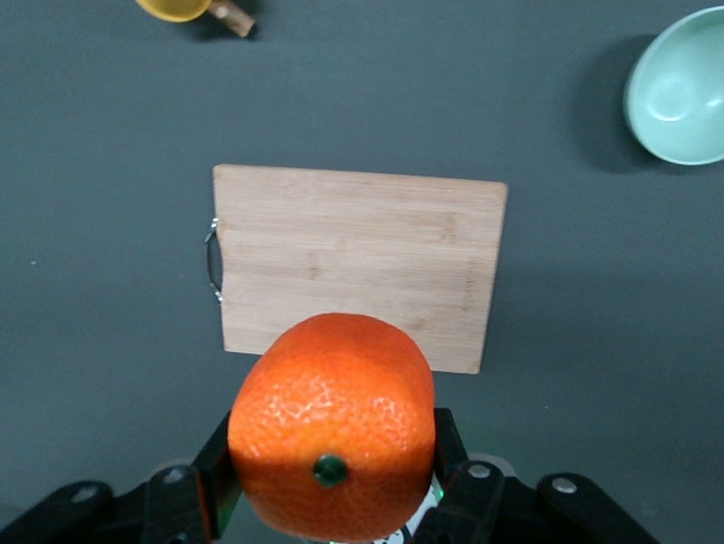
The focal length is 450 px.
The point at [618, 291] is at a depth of 20.7 in.
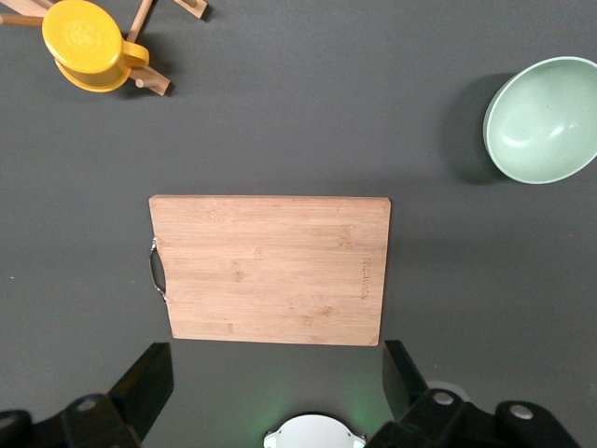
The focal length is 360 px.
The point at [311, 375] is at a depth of 23.9 in.
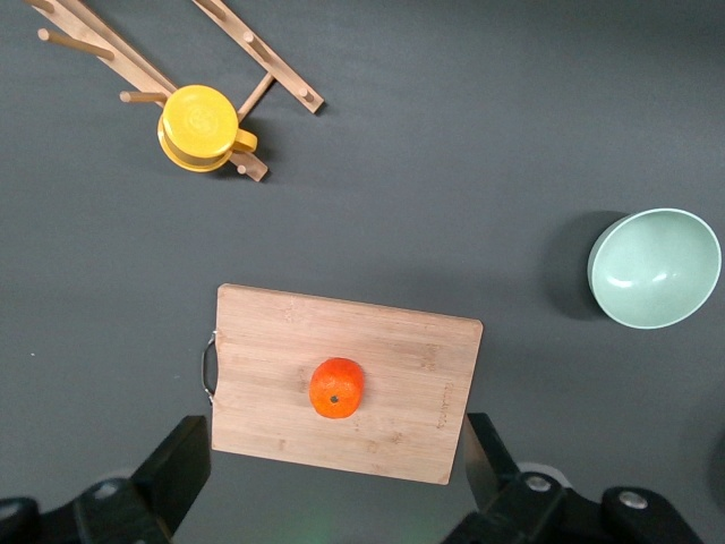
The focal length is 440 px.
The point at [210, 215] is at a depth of 21.0 in.
